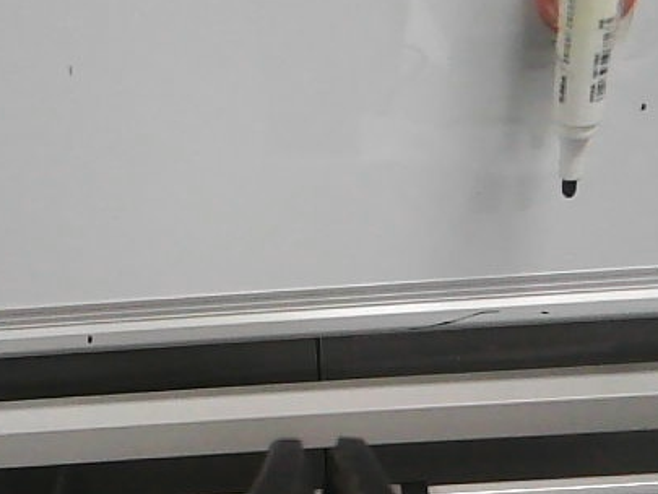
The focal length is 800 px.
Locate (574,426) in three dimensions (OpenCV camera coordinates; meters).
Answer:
(0.093, 0.068, 0.305)

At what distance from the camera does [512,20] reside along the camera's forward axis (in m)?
0.249

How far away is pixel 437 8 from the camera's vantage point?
0.810 feet

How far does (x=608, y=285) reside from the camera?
28.9cm

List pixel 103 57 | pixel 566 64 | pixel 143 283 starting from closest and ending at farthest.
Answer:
pixel 566 64, pixel 103 57, pixel 143 283

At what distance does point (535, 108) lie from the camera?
261 millimetres

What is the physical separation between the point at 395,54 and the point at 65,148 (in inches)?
4.46

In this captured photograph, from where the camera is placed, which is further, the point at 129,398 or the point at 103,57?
the point at 129,398

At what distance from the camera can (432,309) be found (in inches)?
11.11

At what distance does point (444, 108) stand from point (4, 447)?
0.204 metres

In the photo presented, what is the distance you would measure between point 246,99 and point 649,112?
129mm

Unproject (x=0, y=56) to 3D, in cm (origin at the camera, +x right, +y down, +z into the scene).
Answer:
(-10.4, -6.0, 25.6)

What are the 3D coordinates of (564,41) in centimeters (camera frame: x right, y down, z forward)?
(6.6, -5.8, 22.9)

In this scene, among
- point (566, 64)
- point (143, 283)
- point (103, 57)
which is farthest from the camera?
point (143, 283)

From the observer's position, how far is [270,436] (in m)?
0.302

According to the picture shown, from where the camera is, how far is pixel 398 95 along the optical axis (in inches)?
10.16

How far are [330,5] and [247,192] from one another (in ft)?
0.220

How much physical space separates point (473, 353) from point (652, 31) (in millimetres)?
125

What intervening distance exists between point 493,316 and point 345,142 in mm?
82

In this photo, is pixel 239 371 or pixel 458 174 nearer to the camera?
pixel 458 174

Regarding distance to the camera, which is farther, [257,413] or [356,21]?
[257,413]

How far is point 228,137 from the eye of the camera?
0.867 feet

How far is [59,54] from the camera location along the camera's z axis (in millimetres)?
255
